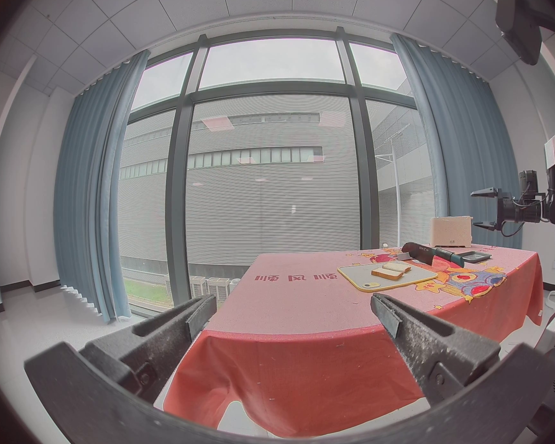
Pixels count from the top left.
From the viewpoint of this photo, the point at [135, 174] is 119.3 centimetres away.
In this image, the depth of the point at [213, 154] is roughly 119.6 centimetres.
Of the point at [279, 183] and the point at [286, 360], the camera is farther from the point at [279, 183].
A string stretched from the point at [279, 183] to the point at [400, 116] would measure 122.0 centimetres.
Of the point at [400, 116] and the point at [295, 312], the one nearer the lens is the point at [295, 312].
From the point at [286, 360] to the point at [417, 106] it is 179.5 centimetres.
